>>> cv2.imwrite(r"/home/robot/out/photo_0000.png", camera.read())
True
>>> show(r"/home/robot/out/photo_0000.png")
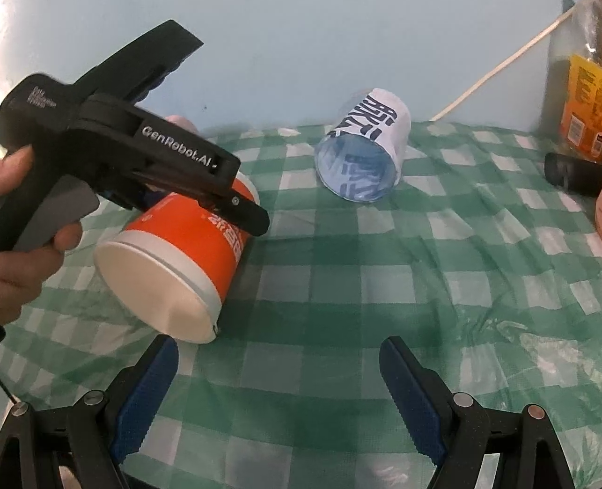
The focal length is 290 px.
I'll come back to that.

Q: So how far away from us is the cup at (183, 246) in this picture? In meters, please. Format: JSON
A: {"value_m": 0.14}
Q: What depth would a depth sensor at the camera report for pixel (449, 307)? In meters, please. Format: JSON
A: {"value_m": 0.16}
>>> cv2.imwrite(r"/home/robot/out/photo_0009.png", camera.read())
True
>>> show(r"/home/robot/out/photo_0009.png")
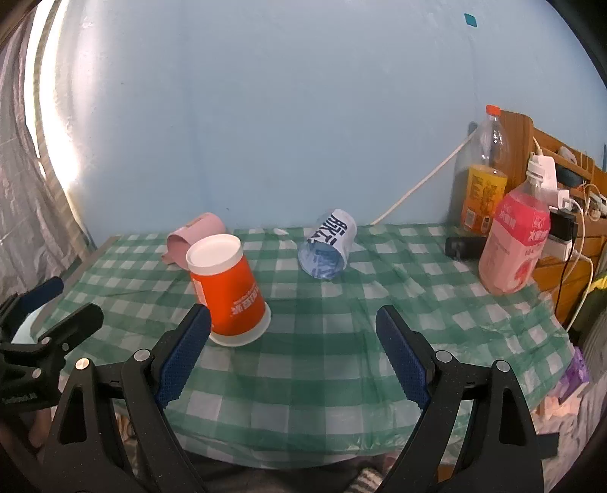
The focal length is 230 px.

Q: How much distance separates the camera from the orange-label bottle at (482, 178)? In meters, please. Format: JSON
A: {"value_m": 0.30}
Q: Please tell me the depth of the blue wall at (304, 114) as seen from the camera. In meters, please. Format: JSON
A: {"value_m": 0.36}
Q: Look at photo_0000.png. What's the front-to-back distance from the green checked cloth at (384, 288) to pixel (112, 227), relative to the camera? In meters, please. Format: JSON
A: {"value_m": 0.10}
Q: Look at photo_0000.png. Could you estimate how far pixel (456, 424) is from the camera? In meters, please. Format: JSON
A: {"value_m": 0.06}
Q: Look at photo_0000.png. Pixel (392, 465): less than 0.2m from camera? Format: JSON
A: {"value": true}
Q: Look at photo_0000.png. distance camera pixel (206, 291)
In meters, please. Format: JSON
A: {"value_m": 0.14}
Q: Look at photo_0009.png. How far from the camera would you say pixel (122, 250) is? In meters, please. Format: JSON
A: {"value_m": 0.46}
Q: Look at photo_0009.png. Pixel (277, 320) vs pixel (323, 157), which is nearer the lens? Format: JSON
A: {"value": "pixel (277, 320)"}
